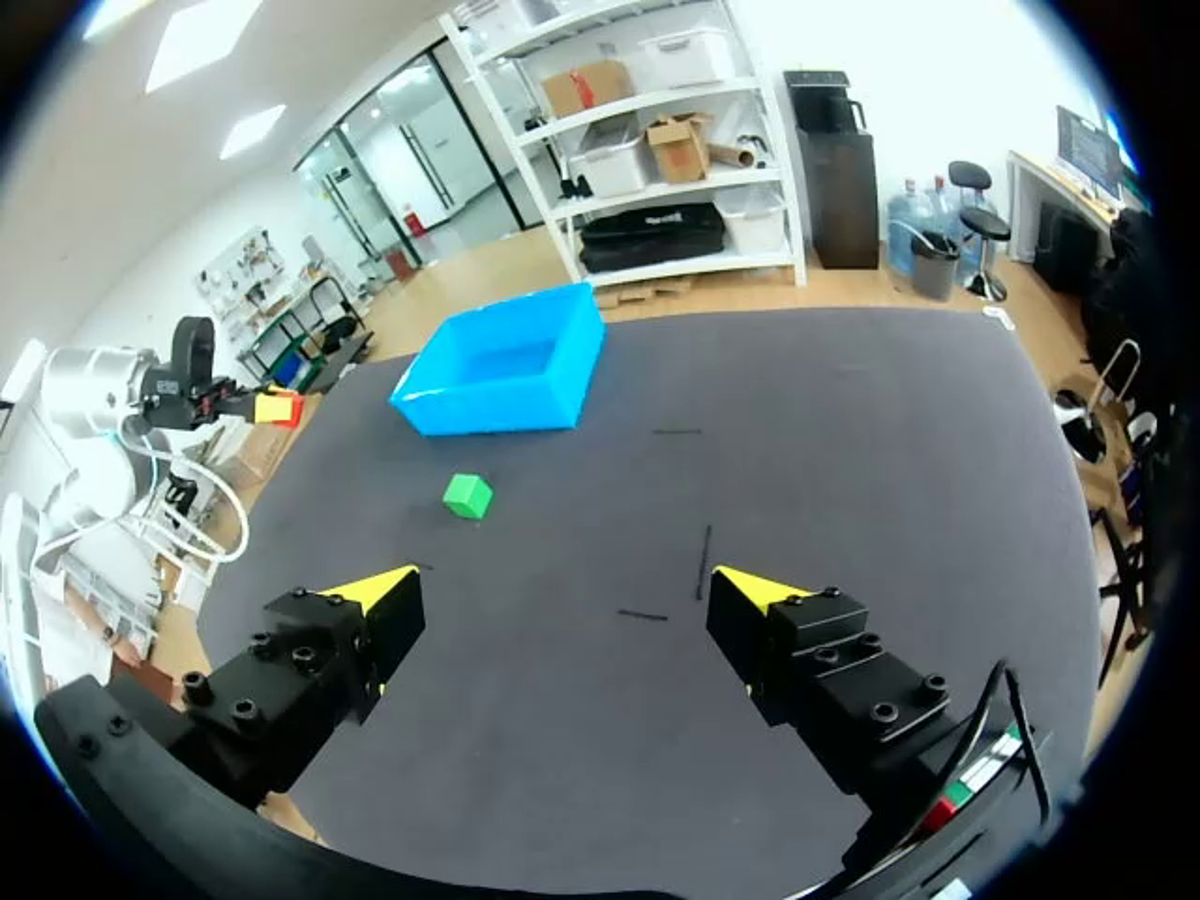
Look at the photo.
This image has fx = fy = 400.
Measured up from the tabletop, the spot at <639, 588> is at 0.0 centimeters.
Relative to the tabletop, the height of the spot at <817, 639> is 17.8 centimeters.
